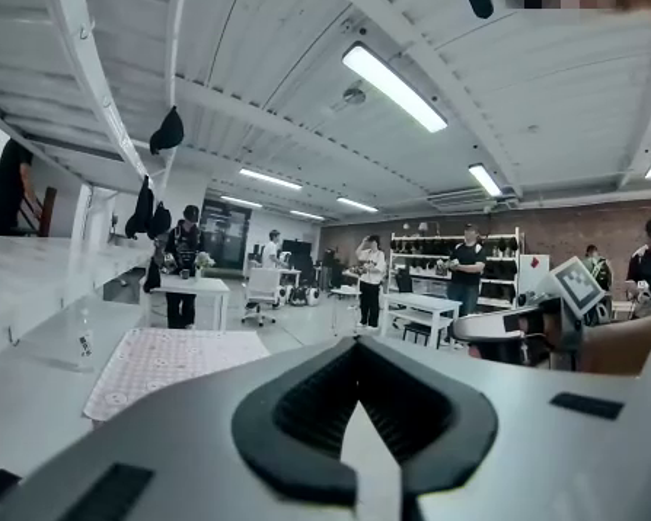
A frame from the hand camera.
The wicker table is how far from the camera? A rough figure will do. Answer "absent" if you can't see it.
absent

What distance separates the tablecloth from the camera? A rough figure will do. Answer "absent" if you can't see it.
about 0.8 m

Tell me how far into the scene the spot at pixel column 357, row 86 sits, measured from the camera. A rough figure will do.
about 1.5 m

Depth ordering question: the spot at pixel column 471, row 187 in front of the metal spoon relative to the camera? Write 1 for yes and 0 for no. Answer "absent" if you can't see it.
absent

